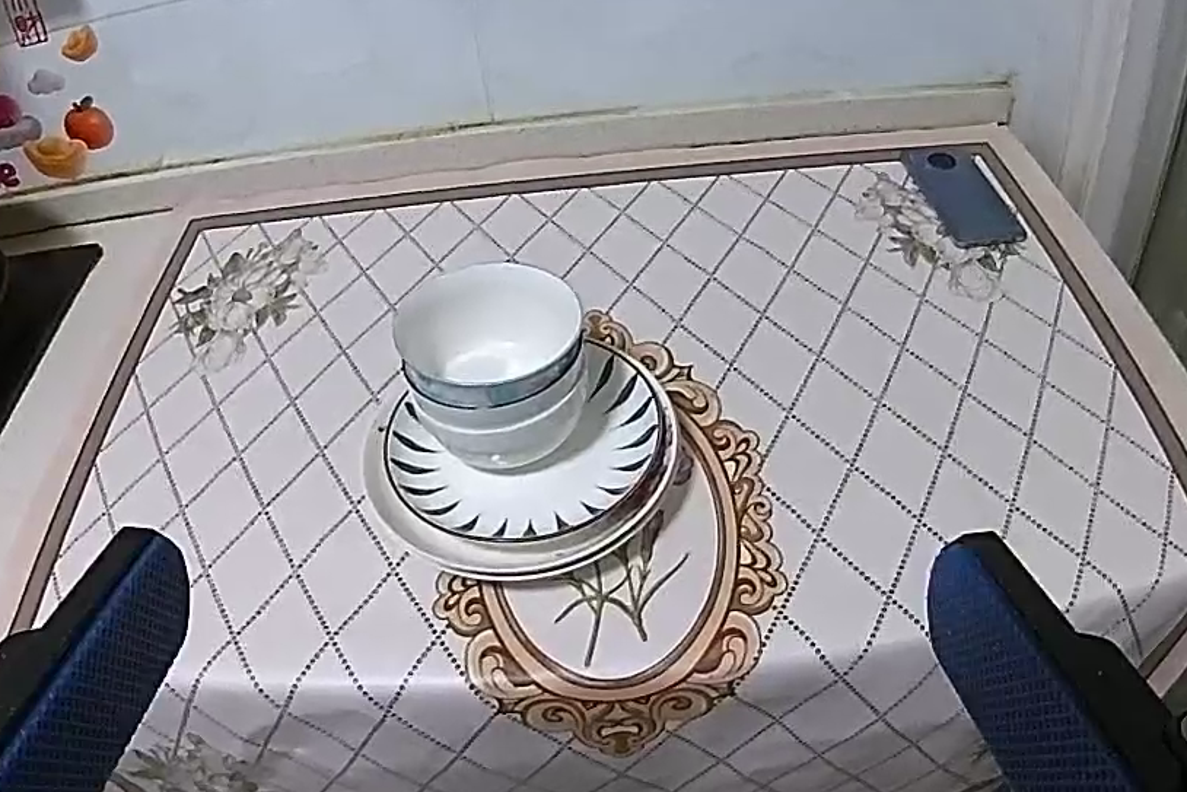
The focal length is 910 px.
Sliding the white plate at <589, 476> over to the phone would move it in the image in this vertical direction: up.
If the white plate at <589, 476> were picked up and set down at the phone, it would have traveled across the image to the right.
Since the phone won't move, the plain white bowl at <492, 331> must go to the right in the image to meet it.
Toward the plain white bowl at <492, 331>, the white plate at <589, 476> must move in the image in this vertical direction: up.
